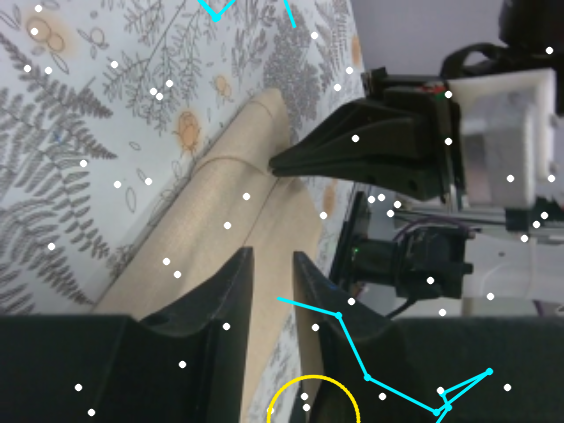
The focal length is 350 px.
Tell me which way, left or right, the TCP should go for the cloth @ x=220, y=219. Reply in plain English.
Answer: I'd say left.
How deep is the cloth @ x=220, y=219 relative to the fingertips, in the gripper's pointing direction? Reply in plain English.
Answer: Roughly 53 mm.
